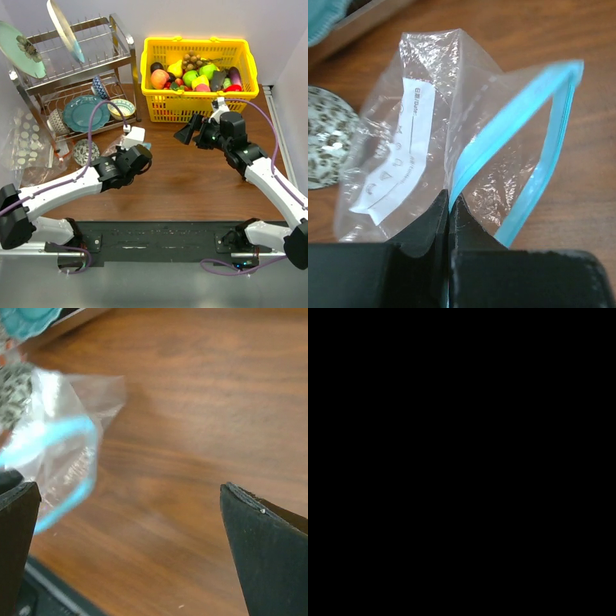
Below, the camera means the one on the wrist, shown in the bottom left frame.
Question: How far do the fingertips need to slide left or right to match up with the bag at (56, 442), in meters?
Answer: 0.068m to the left

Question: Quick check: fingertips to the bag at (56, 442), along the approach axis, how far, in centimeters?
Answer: around 11.4cm

